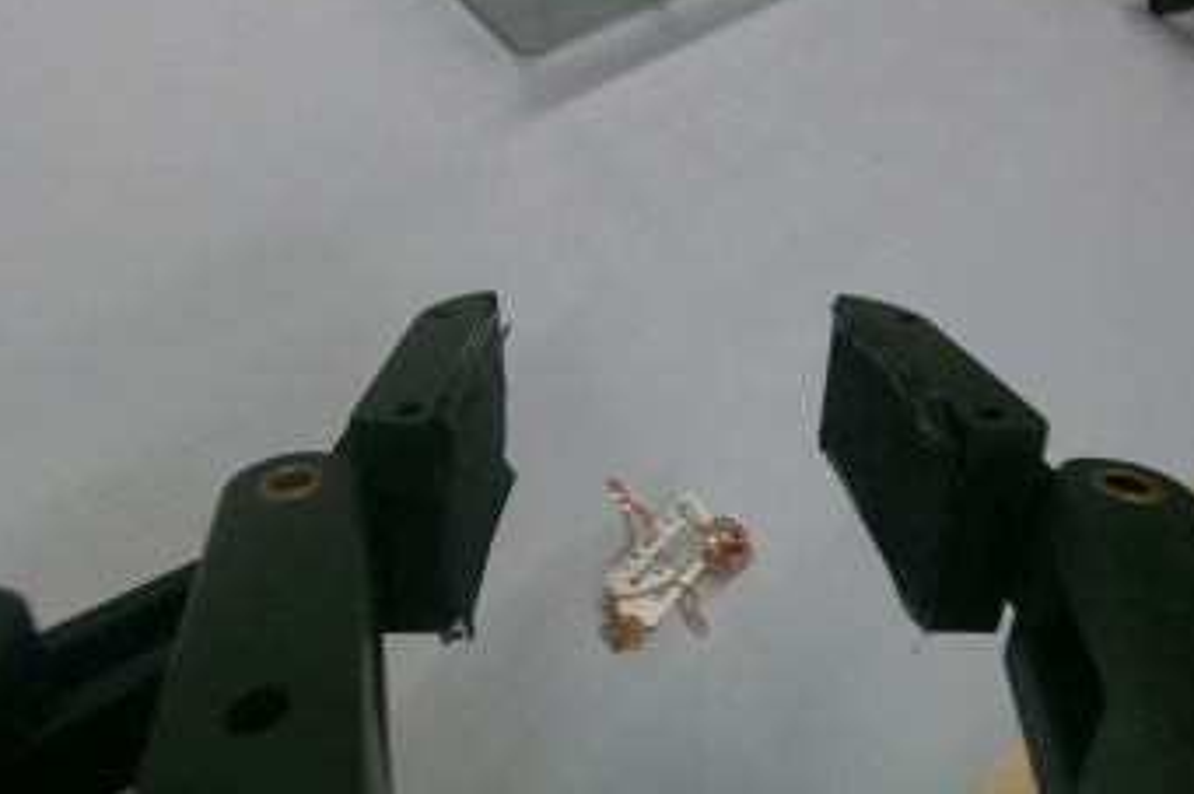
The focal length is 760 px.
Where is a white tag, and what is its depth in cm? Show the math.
Position in the image: (663, 557)
Edges: (622, 611), (706, 513)
Apparent size = √((706 - 622)² + (611 - 513)²) = 129 px
Physical size ≈ 3.1 cm
Depth = focal length · physical size / apparent size = 760 · 3.1 / 129 = 18.3 cm
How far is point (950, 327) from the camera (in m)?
0.227
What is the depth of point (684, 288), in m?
0.214
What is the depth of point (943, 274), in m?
0.236
